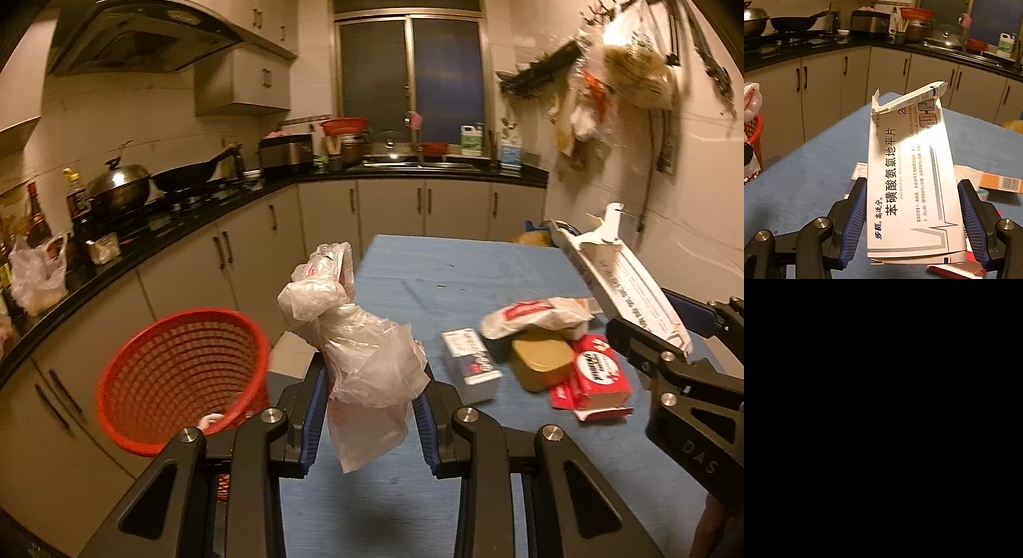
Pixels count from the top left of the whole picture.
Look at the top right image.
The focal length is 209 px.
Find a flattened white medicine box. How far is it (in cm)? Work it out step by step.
Pixel: (913, 183)
Edge pixels: (867, 179), (954, 171)
Apparent size = √((954 − 867)² + (179 − 171)²) = 87 px
Real size ≈ 5.0 cm
Distance = focal length × real size / apparent size = 209 × 5.0 / 87 = 12.0 cm
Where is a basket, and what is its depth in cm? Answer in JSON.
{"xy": [749, 131], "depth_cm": 34.8}
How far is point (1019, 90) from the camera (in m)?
1.35
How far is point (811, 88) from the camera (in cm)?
110.4
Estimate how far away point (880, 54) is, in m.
1.59
